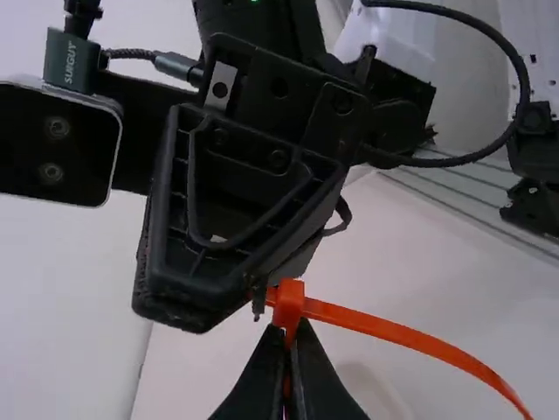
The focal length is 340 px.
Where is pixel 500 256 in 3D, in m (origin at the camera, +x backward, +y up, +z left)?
(-0.471, -0.060, -0.296)

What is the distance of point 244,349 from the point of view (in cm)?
58.6

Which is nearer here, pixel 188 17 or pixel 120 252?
pixel 188 17

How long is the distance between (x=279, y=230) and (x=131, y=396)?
0.714 meters

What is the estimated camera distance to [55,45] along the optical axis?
116 mm

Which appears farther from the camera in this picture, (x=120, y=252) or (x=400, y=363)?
(x=120, y=252)

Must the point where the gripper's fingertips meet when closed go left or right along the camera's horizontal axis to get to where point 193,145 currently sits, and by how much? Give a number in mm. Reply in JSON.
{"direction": "left", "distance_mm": 28}

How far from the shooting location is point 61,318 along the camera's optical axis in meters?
0.604

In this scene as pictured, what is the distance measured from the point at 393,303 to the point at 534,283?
0.177 m

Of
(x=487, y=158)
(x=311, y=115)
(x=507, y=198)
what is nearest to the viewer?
(x=311, y=115)

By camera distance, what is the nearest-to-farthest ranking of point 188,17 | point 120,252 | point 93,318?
point 93,318 < point 188,17 < point 120,252

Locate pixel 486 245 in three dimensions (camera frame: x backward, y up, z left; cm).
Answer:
(-50.0, -4.7, -29.5)

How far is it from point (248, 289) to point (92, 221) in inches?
34.92

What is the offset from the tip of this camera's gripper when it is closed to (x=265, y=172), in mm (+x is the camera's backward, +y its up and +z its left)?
(-18, 48, 8)

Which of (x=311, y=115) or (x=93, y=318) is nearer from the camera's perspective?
(x=311, y=115)

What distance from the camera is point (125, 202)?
0.826m

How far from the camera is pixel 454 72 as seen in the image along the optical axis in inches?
33.92

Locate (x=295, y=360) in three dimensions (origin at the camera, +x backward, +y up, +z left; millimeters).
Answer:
(-70, -30, -2)

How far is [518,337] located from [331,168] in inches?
14.83

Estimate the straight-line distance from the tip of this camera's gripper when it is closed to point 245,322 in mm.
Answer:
583

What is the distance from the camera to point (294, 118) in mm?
127

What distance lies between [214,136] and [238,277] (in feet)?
0.207

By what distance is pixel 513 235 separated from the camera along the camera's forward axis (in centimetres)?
47.1

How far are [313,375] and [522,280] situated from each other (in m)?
0.465

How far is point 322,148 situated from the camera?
124mm

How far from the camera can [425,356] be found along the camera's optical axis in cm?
40.6

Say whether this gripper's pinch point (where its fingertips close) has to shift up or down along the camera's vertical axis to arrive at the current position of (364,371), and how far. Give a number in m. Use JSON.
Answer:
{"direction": "down", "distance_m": 0.161}
